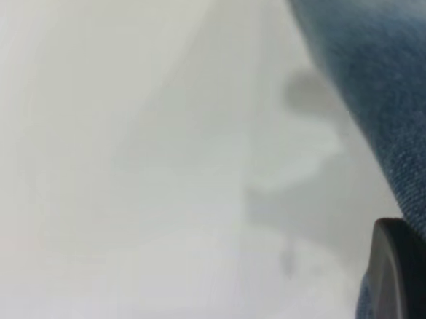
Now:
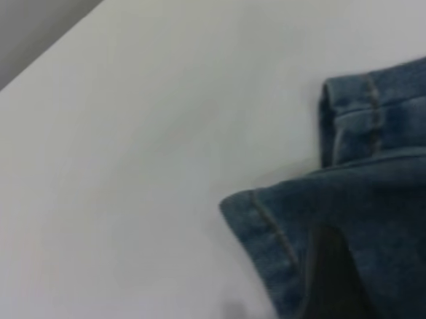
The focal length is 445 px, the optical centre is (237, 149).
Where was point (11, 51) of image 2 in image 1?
out of view
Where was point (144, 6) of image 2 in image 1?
out of view
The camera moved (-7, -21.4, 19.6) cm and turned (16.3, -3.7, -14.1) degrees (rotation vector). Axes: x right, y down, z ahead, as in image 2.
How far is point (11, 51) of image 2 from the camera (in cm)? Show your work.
Match in image 1: out of view, so can't triangulate
Depth ≈ 32.9 cm
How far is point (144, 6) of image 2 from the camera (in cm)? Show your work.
Match in image 1: out of view, so can't triangulate
Depth ≈ 24.8 cm
